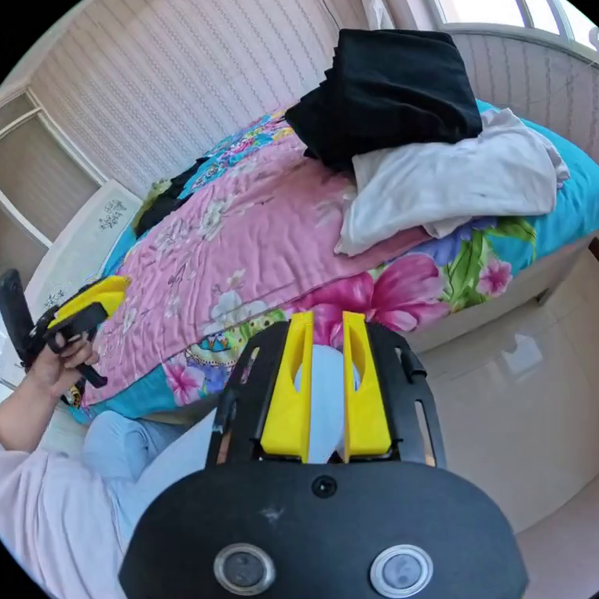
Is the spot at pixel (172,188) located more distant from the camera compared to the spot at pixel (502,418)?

yes

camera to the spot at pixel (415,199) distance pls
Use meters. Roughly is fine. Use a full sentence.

The spot at pixel (415,199) appears at a camera distance of 0.30 metres.

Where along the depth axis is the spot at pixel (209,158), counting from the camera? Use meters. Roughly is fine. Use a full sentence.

The spot at pixel (209,158) is at a depth of 1.55 metres.

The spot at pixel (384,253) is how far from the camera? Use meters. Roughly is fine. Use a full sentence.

The distance between the camera and the spot at pixel (384,253) comes out to 0.34 metres.

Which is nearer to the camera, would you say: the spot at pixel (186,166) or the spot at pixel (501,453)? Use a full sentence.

Checking the spot at pixel (186,166) against the spot at pixel (501,453), the one with less depth is the spot at pixel (501,453).

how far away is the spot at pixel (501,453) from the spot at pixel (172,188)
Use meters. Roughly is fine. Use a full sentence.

The distance separating the spot at pixel (172,188) and the spot at pixel (501,453) is roughly 2.46 metres.

